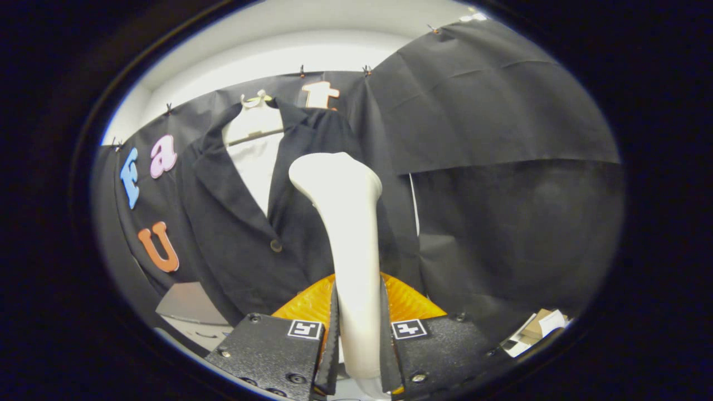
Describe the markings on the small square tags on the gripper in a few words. Black-and-white blocky marker patterns
how far is the white shirt near <257, 167> from the dark jacket near <239, 223> in real life
No need to be exact. roughly 5 inches
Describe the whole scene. Seen through a round fisheye view, a gripper holds a long, smooth white object upright in front of a dark jacket on a white hanger. Black sheets cover the wall behind it, with colorful letters on them. A greyish box-like object sits at the lower left, and some white and tan flat pieces lie at the lower right.
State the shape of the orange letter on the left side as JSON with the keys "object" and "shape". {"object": "orange letter", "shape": "U"}
